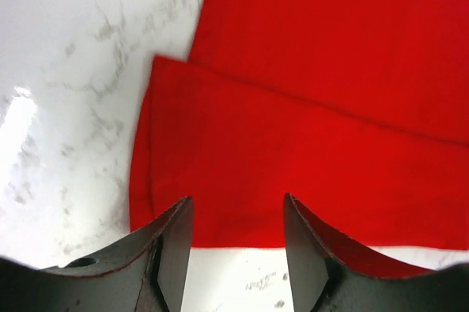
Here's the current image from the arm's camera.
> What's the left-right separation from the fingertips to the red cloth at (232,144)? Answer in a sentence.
The left/right gap between the gripper fingers and the red cloth at (232,144) measures 3 mm left.
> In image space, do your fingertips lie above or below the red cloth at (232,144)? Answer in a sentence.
The fingertips appear below the red cloth at (232,144) in the frame.
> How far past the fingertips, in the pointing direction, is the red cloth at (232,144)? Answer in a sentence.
Projected onto the approach axis, the distance from the fingertips to the red cloth at (232,144) comes to 67 mm.
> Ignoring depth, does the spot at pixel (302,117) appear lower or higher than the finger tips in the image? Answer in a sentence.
The spot at pixel (302,117) is higher in the image.
